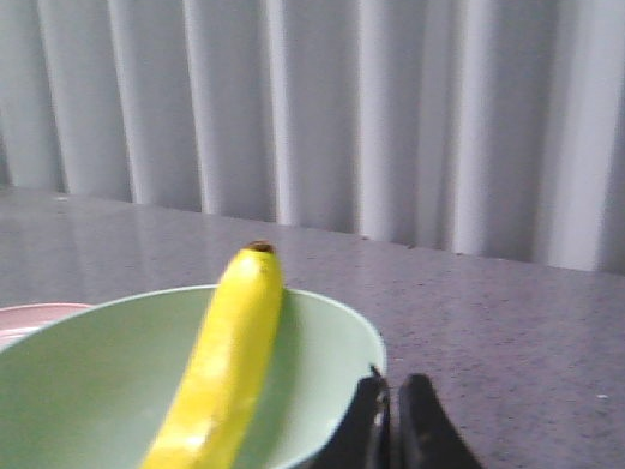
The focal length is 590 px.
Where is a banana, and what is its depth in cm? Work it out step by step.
Location: (187, 462)
Opposite edges: (182, 374), (253, 409)
Size in pixels = √((253 − 182)² + (409 − 374)²) = 79 px
Physical size ≈ 4.1 cm
Distance from the camera = focal length × physical size ÷ size in pixels = 590 × 4.1 ÷ 79 = 30.6 cm
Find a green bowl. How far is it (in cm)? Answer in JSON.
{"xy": [89, 383], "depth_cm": 33.0}
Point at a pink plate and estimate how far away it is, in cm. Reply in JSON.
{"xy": [19, 320], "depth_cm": 50.3}
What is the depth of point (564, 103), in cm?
62.8
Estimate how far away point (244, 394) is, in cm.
31.0
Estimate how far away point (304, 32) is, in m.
0.730
